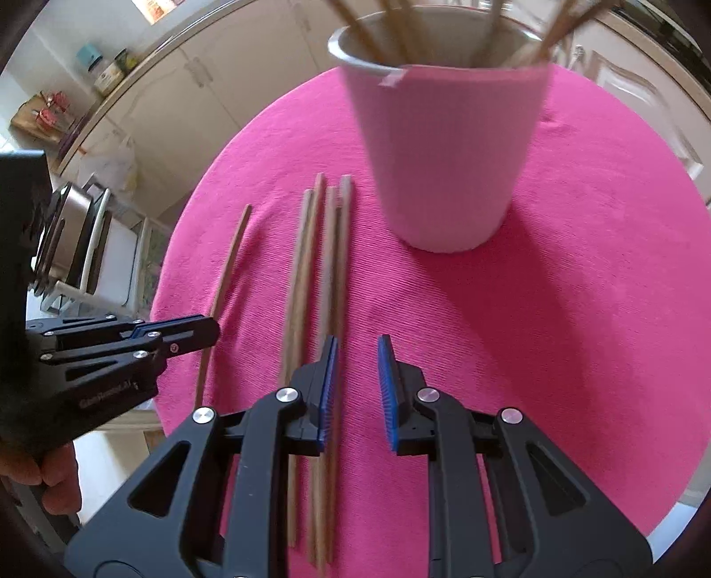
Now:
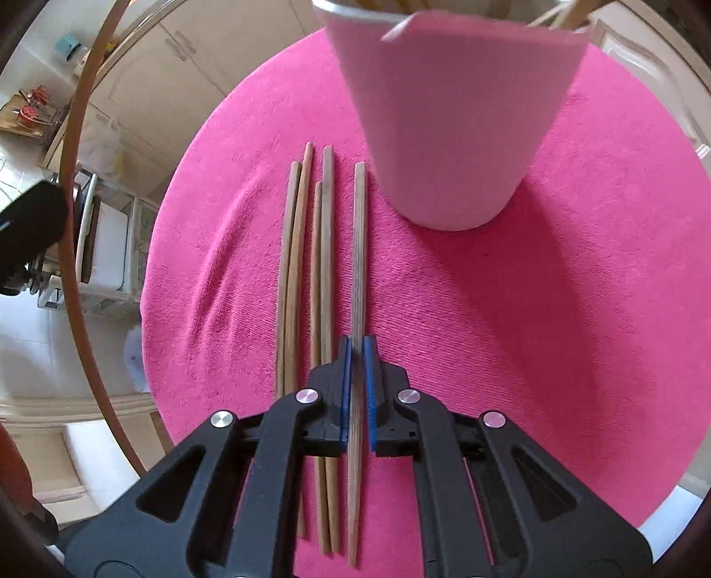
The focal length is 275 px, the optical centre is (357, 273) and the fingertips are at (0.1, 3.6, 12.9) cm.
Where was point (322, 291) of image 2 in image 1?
[327, 304]
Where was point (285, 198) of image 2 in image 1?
[298, 221]
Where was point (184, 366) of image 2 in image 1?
[189, 373]
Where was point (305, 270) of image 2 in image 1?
[312, 286]
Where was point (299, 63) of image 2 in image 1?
[313, 99]
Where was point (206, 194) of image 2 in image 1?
[222, 214]
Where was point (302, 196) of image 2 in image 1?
[313, 219]
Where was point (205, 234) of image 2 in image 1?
[220, 250]
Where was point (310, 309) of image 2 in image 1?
[316, 320]
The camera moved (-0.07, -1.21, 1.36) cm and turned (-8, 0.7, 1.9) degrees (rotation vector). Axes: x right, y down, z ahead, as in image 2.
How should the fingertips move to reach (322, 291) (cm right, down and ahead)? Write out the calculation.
Match in image 1: (327, 304)
Lens distortion: small
Without the rotation = (327, 304) rotated by (8, -0.7, -1.9) degrees = (324, 267)
Shift in y = 267 - 291 = -24 px
Pixels from centre = 267 - 273 = -6 px
Depth = (focal length * move down - pixels from centre * move ahead) / shift = (275 * (-1.21) - (-6) * 1.36) / (-24) = (-332.75 - (-8.16)) / (-24) = -324.59 / (-24) = 13.5 cm
Right of the camera = (x - centre x) * depth / focal length = (322 - 357) * 13.5 / 275 = -1.7 cm
Down from the camera = (y - centre y) * depth / focal length = (291 - 273) * 13.5 / 275 = 0.9 cm
Offset = (right, down, depth) - fingertips = (-1.7, 0.9, 13.5) - (0.1, 3.6, 12.9) = (-1.8, -2.7, 0.6) cm
Is that point where the fingertips would close? no
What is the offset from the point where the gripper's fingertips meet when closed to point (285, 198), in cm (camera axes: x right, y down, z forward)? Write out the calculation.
Match in image 1: (298, 221)
Lens distortion: too large to triangulate
Depth ~ 15.5 cm
Right of the camera ~ -4.3 cm
Down from the camera ~ -4.5 cm
Offset = (right, down, depth) - fingertips = (-4.3, -4.5, 15.5) - (0.1, 3.6, 12.9) = (-4.4, -8.1, 2.6) cm
Is that point where the fingertips would close? no
